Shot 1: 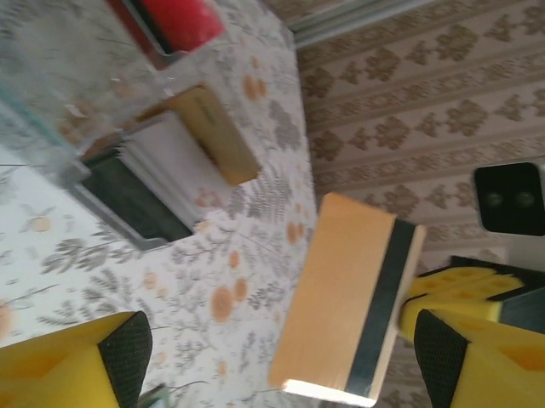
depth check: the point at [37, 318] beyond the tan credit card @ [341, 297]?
Yep
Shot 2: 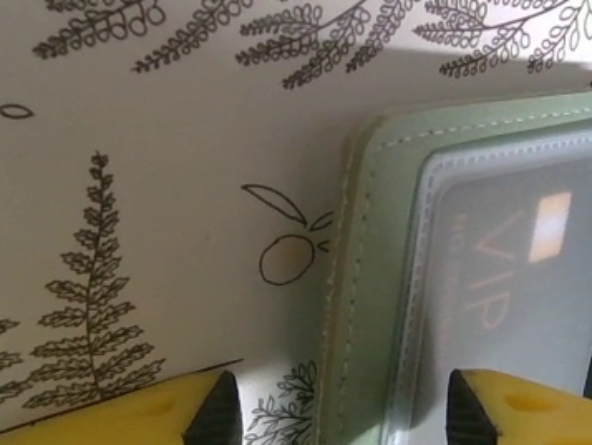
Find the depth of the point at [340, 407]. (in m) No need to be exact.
0.09 metres
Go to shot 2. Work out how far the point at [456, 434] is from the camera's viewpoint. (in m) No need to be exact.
0.09 metres
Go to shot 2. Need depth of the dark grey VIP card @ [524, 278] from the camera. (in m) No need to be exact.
0.10 metres
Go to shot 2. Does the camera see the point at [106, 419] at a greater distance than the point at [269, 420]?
Nope
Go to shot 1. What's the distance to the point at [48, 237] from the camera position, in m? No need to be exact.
0.21 metres
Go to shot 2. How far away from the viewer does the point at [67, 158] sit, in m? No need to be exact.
0.07 metres
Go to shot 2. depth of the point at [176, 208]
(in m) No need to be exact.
0.08 metres
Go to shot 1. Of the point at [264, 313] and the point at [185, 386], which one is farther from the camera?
The point at [264, 313]
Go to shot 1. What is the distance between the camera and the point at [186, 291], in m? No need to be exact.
0.32 metres
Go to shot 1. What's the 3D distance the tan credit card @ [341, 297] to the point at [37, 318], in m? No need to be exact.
0.19 metres
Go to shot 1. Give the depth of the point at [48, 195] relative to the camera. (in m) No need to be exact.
0.22 metres
